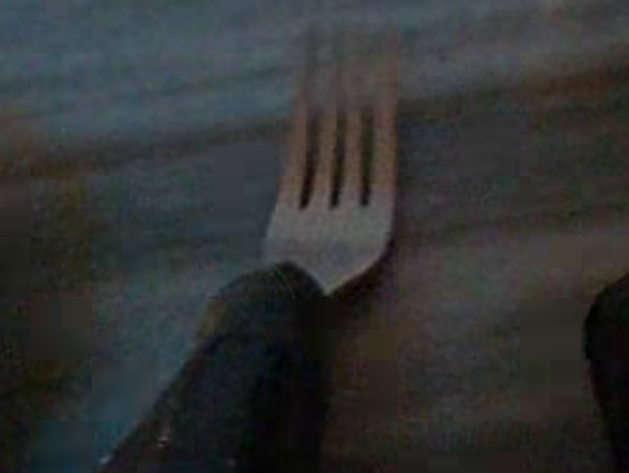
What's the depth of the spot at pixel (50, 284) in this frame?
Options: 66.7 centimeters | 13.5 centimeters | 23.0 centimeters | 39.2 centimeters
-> 13.5 centimeters
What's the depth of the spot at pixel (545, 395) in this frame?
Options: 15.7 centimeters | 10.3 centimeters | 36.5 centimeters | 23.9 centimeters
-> 10.3 centimeters
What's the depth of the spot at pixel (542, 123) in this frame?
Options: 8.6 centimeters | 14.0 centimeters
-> 14.0 centimeters
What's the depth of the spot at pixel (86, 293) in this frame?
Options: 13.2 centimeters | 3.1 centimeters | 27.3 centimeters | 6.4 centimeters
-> 13.2 centimeters
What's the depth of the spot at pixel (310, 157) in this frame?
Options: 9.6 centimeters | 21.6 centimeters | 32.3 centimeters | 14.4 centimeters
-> 14.4 centimeters
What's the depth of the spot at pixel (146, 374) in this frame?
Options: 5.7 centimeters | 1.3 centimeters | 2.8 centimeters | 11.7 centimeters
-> 11.7 centimeters
